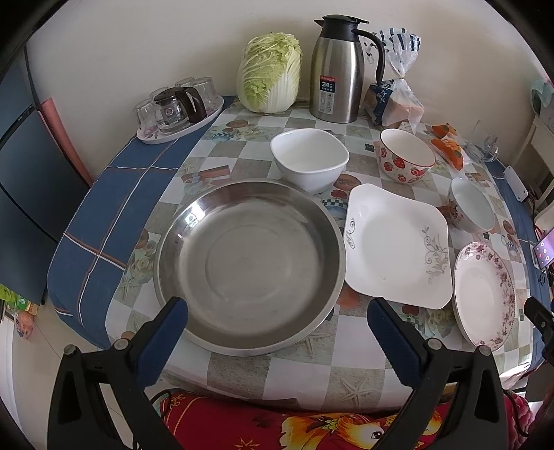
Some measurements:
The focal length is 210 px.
Distance of point (x=296, y=112) from the lens?
Answer:
~0.484 meters
How much is the distance from point (x=296, y=112) to point (x=244, y=412)?
Answer:
~0.603 meters
Which has more distance from the camera: point (x=219, y=320) or point (x=244, y=412)?
Answer:
point (x=219, y=320)
Not the pixel distance, the real one: how far is point (x=369, y=353) from point (x=219, y=320)?
Answer:
~0.182 meters
Report the depth value at point (x=240, y=174).
Answer:
~0.359 meters
distance camera point (x=369, y=353)
Answer:
~0.203 meters
Please determine whether point (x=304, y=386) is closer to the camera than point (x=117, y=250).
Answer:
yes
